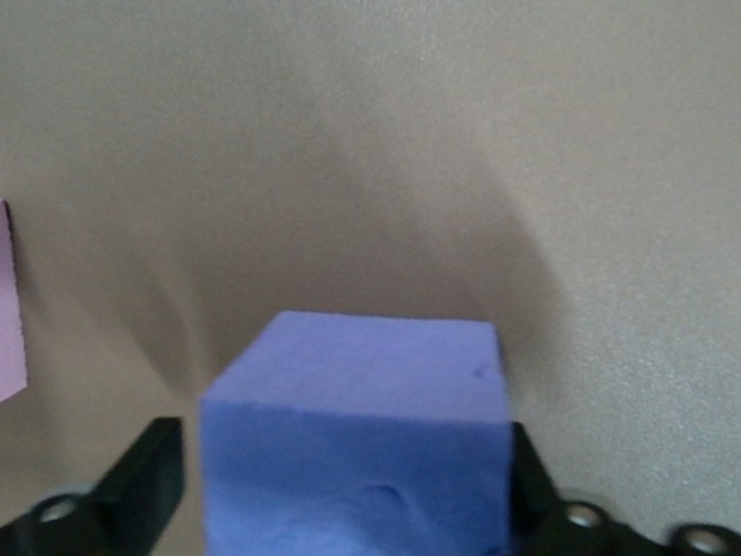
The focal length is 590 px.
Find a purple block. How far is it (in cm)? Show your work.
Pixel: (359, 436)
Endpoints: (202, 451), (510, 451)
Size in pixels = 510 - 202 = 308 px
Real size ≈ 5.8 cm
Depth = focal length * real size / size in pixels = 590 * 5.8 / 308 = 11.1 cm
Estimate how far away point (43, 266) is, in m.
0.18
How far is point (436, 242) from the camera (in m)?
0.16
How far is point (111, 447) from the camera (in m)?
0.19
